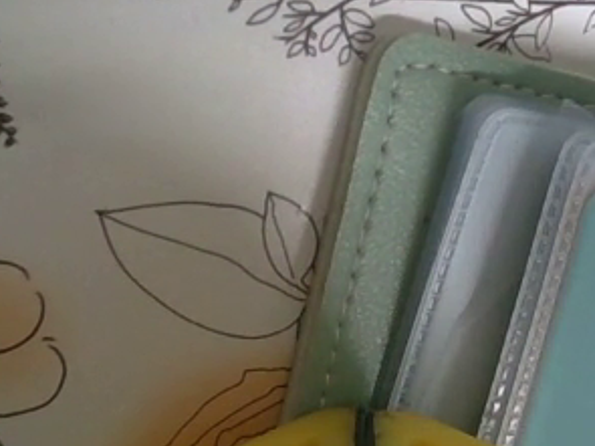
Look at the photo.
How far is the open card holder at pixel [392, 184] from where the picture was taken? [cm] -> Looks like 8.7 cm.
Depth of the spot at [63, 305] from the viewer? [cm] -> The camera is 8.0 cm from the spot at [63, 305].
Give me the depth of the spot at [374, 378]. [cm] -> I'd say 9.3 cm.
